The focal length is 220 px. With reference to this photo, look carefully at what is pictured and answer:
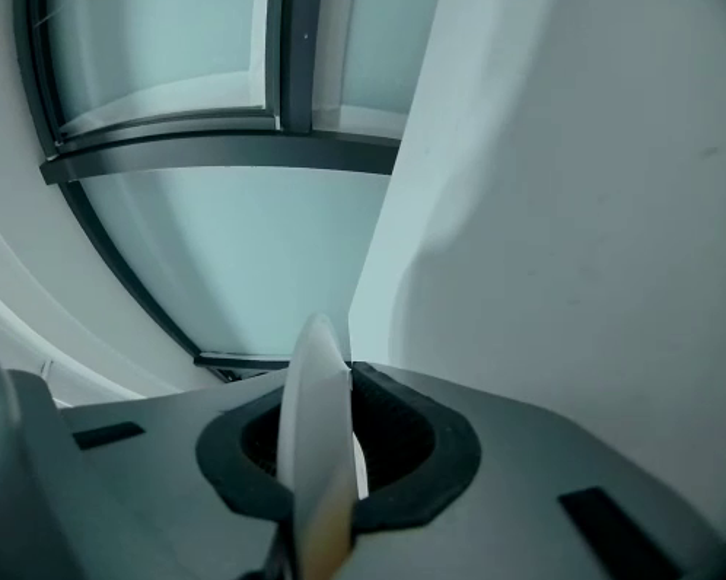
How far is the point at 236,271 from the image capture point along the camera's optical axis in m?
0.80

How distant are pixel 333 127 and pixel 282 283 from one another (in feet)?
2.09

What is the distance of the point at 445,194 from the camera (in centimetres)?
10.7

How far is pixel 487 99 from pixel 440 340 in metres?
0.12

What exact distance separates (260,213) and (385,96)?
1.593 feet

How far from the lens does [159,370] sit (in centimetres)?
103.8

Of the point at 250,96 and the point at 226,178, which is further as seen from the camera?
the point at 226,178

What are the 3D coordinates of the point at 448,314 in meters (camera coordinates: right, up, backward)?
(0.043, -0.013, -0.109)

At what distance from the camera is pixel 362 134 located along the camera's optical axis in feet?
1.47

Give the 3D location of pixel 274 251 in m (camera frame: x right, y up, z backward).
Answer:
(-0.316, 0.135, -0.741)

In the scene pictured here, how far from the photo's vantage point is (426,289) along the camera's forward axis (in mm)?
130

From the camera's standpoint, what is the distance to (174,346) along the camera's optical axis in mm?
1214

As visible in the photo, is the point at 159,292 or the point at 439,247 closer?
the point at 439,247

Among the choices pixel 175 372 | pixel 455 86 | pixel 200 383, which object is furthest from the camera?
pixel 200 383

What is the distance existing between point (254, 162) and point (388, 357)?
48.1cm

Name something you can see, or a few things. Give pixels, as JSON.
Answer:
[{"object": "plate", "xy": [314, 394]}]

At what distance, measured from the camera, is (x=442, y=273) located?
0.373 ft

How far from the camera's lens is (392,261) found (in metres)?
0.18
